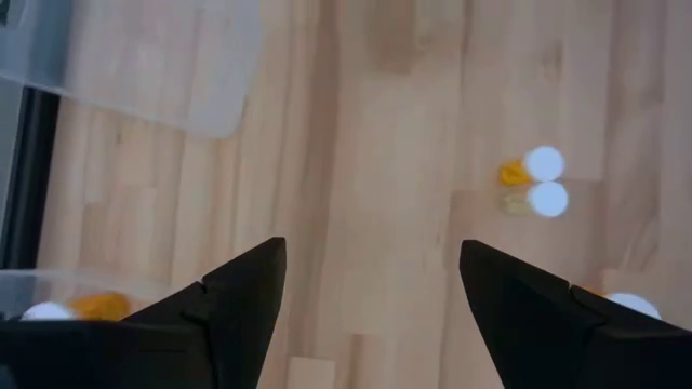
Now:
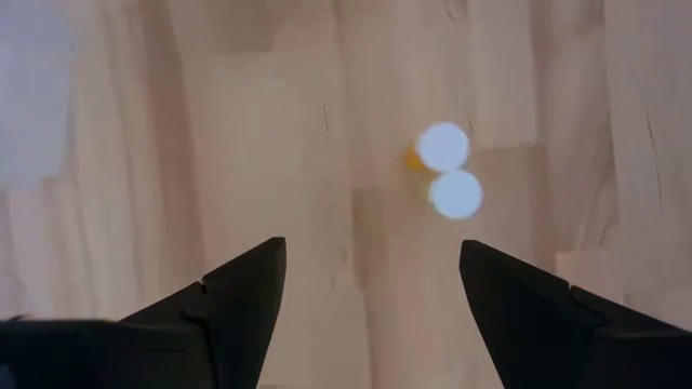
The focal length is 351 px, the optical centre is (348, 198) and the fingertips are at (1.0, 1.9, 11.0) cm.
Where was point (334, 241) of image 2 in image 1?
[432, 227]
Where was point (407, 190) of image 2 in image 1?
[495, 197]
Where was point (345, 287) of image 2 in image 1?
[434, 266]
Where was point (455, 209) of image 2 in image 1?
[546, 209]
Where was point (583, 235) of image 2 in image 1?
[628, 258]
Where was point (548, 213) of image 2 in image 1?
[603, 235]
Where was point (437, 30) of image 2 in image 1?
[536, 84]
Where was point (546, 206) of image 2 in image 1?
[602, 229]
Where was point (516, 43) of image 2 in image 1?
[594, 104]
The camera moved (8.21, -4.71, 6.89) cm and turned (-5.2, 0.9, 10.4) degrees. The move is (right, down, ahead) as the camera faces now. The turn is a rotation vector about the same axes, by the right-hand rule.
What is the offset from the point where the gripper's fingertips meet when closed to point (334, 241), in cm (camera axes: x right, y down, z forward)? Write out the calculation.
In image 1: (432, 227)
Lens distortion: small
Corrected for the turn = (432, 227) rotated by (5.2, -0.9, -10.4) degrees = (427, 180)
Parallax in x = 427 - 334 = 93 px
Pixels from centre = 427 - 348 = 79 px
Depth = (focal length * move right - pixels from centre * move ahead) / parallax = (351 * 8.21 - 79 * 6.89) / 93 = (2881.71 - 544.31) / 93 = 2337.4 / 93 = 25.1 cm
Right of the camera = (x - centre x) * depth / focal length = (334 - 348) * 25.1 / 351 = -1.0 cm
Down from the camera = (y - centre y) * depth / focal length = (241 - 198) * 25.1 / 351 = 3.1 cm
From the fingertips = (right, down, depth) - fingertips = (-1.0, 3.1, 25.1) - (1.0, 1.9, 11.0) = (-2.0, 1.2, 14.1) cm
Is that point where the fingertips would close? no
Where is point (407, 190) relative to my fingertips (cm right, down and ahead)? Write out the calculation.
In image 1: (495, 197)
Lens distortion: small
Corrected for the turn = (495, 197) rotated by (5.2, -0.9, -10.4) degrees = (484, 139)
Parallax in x = 484 - 407 = 77 px
Pixels from centre = 484 - 348 = 136 px
Depth = (focal length * move right - pixels from centre * move ahead) / parallax = (351 * 8.21 - 136 * 6.89) / 77 = (2881.71 - 937.04) / 77 = 1944.67 / 77 = 25.3 cm
Right of the camera = (x - centre x) * depth / focal length = (407 - 348) * 25.3 / 351 = 4.3 cm
Down from the camera = (y - centre y) * depth / focal length = (190 - 198) * 25.3 / 351 = -0.6 cm
From the fingertips = (right, down, depth) - fingertips = (4.3, -0.6, 25.3) - (1.0, 1.9, 11.0) = (3.3, -2.5, 14.3) cm
Is that point where the fingertips would close? no
